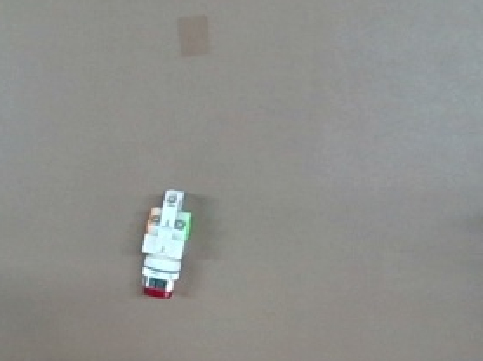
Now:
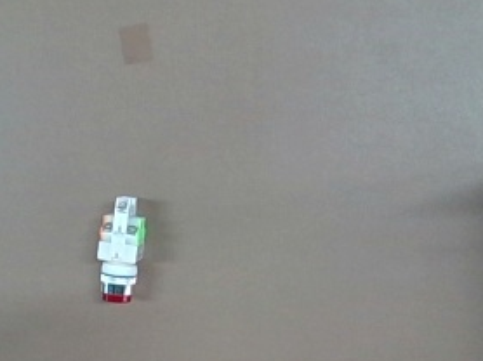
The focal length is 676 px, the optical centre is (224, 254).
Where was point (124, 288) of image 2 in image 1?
[166, 283]
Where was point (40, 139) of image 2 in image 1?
[90, 126]
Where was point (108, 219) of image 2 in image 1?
[156, 212]
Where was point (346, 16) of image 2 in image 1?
[410, 22]
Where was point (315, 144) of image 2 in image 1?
[369, 150]
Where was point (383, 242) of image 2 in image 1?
[430, 253]
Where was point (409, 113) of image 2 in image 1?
[466, 125]
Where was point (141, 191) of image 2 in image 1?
[189, 186]
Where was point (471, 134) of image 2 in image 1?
out of view
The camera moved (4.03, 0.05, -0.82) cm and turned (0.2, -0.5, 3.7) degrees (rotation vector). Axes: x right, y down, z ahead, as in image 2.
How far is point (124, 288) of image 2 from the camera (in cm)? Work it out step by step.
Match in image 1: (166, 283)
Lens distortion: small
Corrected for the turn = (166, 283) rotated by (-0.2, 0.5, -3.7) degrees = (174, 289)
Disparity in x = 174 − 124 = 50 px
Pixels from centre = 174 − 224 = -50 px
Depth = (focal length × move right − pixels from centre × move ahead) ÷ disparity = (676 × 4.03 − (-50) × (-0.82)) ÷ 50 = (2724.28 − 41) ÷ 50 = 2683.28 ÷ 50 = 53.7 cm
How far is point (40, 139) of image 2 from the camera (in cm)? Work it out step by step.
Match in image 1: (90, 126)
Lens distortion: small
Corrected for the turn = (90, 126) rotated by (-0.2, 0.5, -3.7) degrees = (88, 137)
Disparity in x = 88 − 40 = 48 px
Pixels from centre = 88 − 224 = -136 px
Depth = (focal length × move right − pixels from centre × move ahead) ÷ disparity = (676 × 4.03 − (-136) × (-0.82)) ÷ 48 = (2724.28 − 111.52) ÷ 48 = 2612.76 ÷ 48 = 54.4 cm
